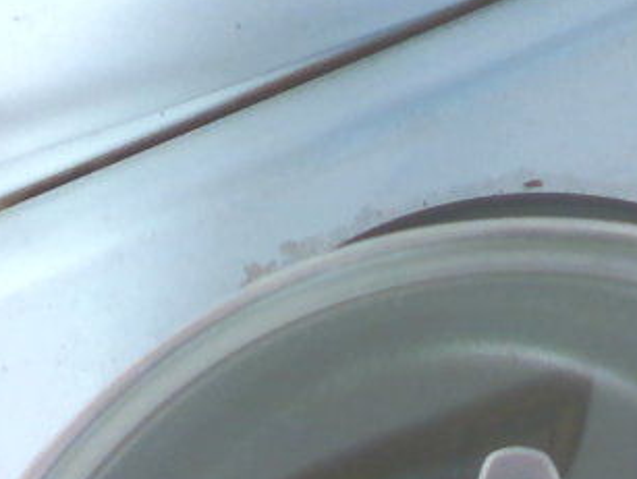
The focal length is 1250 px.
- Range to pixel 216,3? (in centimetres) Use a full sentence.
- Measured from the camera, pixel 216,3 is 24.2 centimetres away.
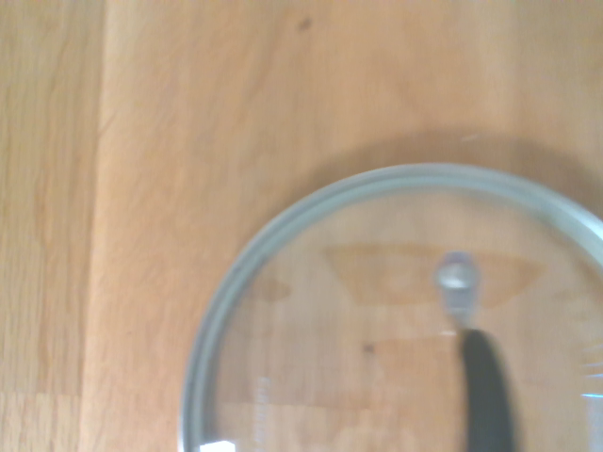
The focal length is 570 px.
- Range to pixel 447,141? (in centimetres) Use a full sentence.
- Measured from the camera, pixel 447,141 is 21.4 centimetres away.
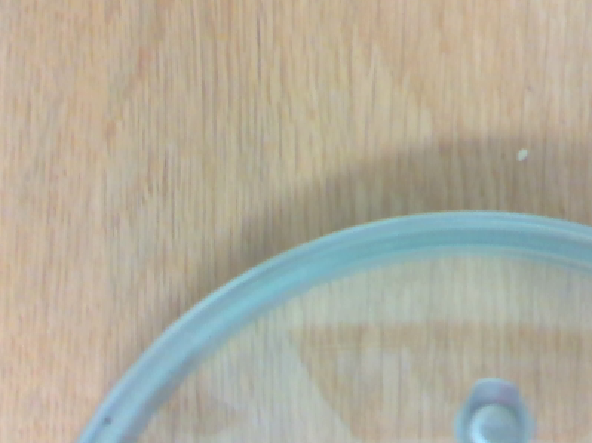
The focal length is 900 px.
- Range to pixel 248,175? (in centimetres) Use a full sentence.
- Measured from the camera, pixel 248,175 is 18.7 centimetres away.
